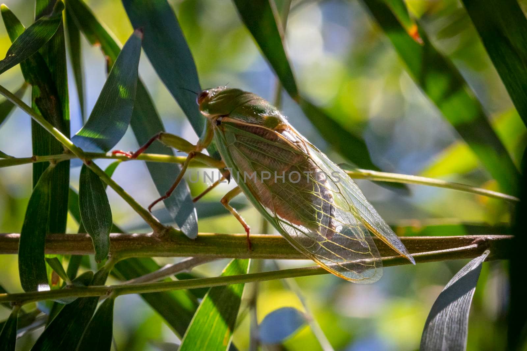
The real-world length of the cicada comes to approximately 5.6cm.
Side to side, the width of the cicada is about 2.5cm.
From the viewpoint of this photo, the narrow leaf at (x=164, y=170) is 11.6cm away.
